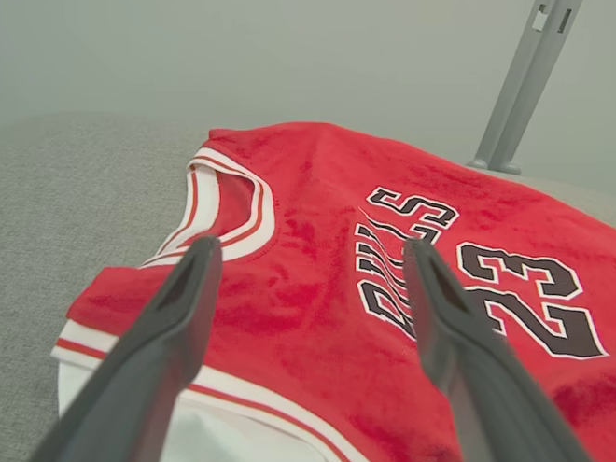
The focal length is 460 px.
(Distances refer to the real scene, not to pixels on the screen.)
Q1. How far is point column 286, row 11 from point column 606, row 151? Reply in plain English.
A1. Point column 606, row 151 lies at a distance from point column 286, row 11 of about 583 mm.

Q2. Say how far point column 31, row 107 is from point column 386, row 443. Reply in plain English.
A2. The actual distance between point column 31, row 107 and point column 386, row 443 is close to 800 mm.

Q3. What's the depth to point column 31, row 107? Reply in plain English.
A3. The camera is separated from point column 31, row 107 by 744 mm.

